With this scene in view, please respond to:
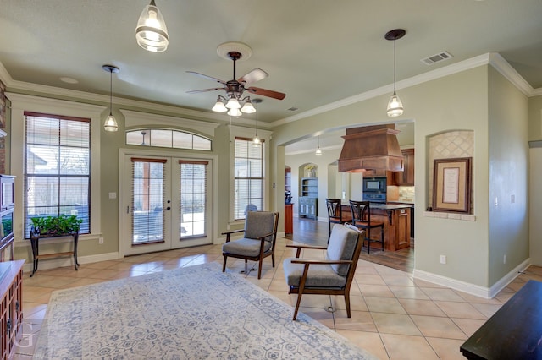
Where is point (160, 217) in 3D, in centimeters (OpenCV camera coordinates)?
(-223, 76, 536)

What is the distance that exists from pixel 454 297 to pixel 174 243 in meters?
4.81

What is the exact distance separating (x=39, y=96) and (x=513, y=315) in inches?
240

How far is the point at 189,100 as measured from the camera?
499 cm

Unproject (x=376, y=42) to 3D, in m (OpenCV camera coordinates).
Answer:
(1.15, -1.50, 2.91)

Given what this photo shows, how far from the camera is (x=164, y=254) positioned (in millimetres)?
5141

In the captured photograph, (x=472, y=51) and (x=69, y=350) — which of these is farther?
(x=472, y=51)

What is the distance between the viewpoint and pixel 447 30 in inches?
105

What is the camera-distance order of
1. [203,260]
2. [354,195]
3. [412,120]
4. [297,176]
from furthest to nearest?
[297,176] → [354,195] → [203,260] → [412,120]

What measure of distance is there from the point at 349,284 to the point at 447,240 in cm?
178

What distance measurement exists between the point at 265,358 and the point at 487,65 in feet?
13.1

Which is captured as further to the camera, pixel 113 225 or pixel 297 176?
pixel 297 176

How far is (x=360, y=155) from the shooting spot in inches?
228

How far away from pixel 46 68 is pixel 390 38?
4.40 m

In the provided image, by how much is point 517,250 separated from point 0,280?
20.2ft

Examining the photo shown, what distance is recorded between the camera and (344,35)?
2779 mm

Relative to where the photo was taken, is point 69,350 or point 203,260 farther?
point 203,260

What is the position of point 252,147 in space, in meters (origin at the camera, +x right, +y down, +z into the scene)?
(-0.45, -0.81, 6.63)

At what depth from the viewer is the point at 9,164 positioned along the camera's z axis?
404 cm

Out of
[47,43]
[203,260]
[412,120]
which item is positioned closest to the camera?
[47,43]

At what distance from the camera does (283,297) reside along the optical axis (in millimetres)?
3199

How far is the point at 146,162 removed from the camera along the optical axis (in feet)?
17.1

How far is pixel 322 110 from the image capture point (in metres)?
5.32
